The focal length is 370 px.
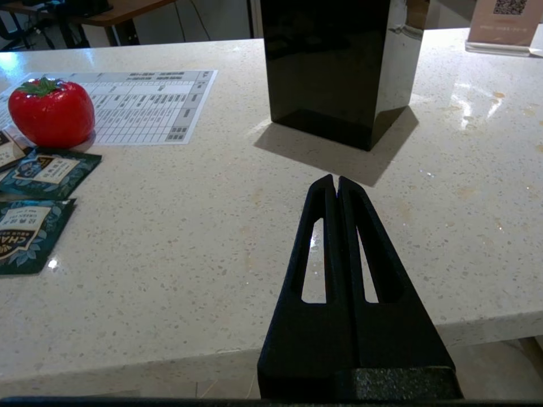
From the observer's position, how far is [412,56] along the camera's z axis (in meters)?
0.406

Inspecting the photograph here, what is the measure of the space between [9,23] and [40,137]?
1165 mm

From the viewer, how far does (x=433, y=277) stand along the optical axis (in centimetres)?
27.4

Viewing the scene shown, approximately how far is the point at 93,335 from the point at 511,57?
697 millimetres

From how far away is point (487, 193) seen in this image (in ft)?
1.117

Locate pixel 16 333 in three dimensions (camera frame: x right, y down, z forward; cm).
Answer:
(-17.8, 9.2, 27.3)

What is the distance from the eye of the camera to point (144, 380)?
0.255 metres

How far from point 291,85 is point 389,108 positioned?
0.374ft

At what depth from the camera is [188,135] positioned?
0.456 meters

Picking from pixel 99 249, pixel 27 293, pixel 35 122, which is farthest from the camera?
pixel 35 122

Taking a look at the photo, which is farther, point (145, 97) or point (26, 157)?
point (145, 97)

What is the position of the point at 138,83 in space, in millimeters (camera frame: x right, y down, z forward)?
(-199, -180, 578)

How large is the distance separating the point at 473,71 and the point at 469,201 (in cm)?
32.2

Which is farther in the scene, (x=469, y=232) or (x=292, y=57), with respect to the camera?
(x=292, y=57)

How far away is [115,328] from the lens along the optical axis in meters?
0.268

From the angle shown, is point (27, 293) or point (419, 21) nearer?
point (27, 293)

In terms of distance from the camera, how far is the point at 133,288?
292 mm

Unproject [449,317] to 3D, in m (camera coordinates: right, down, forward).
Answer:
(0.125, 0.081, 0.247)

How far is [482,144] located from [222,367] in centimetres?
36.1

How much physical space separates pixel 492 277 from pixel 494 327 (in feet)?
0.127

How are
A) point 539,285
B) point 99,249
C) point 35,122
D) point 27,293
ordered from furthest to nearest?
1. point 35,122
2. point 99,249
3. point 27,293
4. point 539,285

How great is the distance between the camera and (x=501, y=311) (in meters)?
0.247

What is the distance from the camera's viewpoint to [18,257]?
0.327 m
